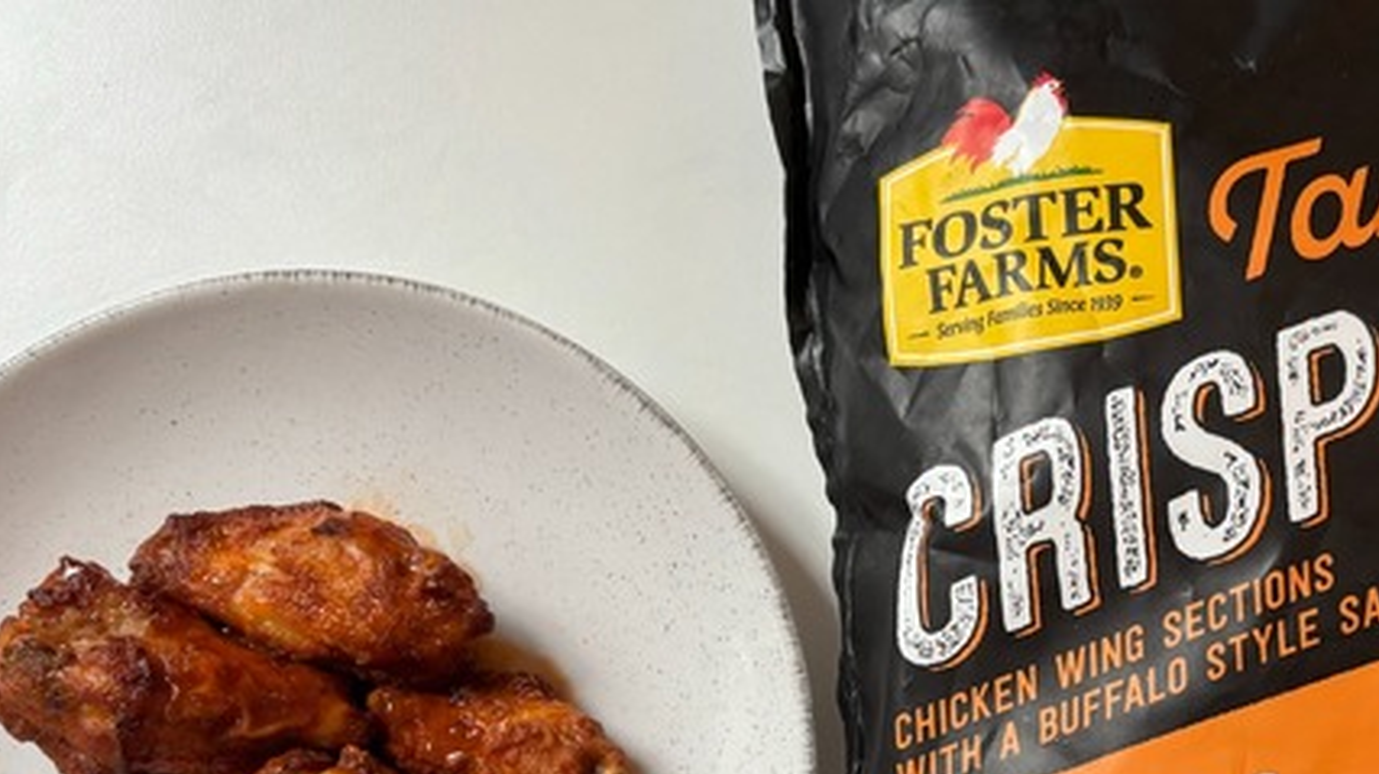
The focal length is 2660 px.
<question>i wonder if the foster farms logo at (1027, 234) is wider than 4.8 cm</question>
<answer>yes</answer>
